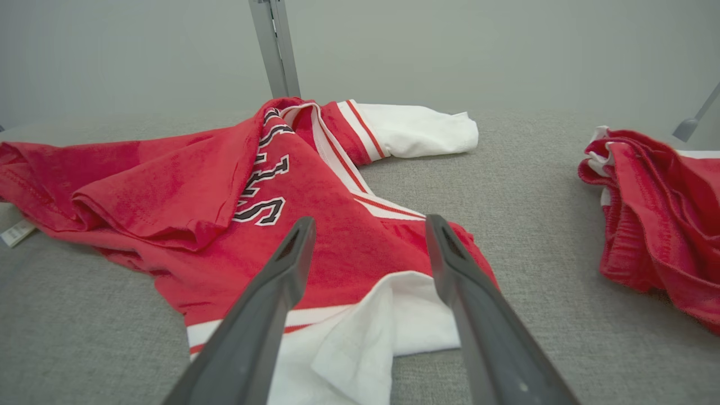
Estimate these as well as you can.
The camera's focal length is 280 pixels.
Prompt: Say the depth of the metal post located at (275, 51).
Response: 62.1 centimetres

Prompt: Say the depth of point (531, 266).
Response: 17.6 centimetres

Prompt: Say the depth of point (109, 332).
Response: 15.4 centimetres

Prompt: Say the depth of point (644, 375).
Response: 13.0 centimetres

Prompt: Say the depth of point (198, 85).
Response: 69.1 centimetres

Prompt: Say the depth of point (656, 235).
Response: 13.4 centimetres

